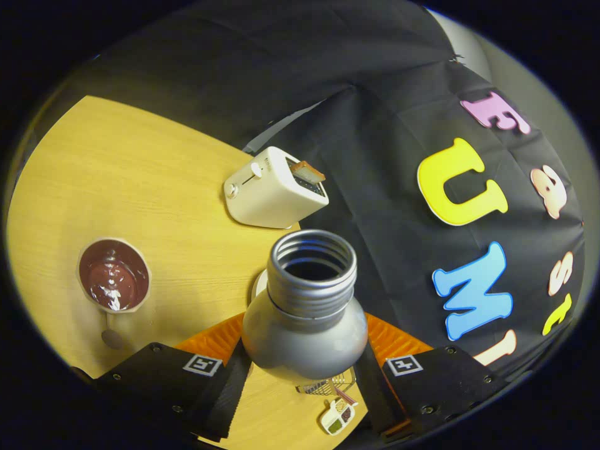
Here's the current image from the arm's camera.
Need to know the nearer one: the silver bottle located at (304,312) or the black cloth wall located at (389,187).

silver bottle

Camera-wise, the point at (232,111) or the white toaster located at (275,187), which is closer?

white toaster located at (275,187)

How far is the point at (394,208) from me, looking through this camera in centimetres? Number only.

60.9

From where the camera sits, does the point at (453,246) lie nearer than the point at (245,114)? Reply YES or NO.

YES

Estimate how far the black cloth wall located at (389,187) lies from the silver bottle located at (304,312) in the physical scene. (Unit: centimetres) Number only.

65.4

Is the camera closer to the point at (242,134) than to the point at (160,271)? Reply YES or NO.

NO

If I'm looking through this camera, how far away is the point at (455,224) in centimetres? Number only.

50.2

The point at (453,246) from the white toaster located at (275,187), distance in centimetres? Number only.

55.7

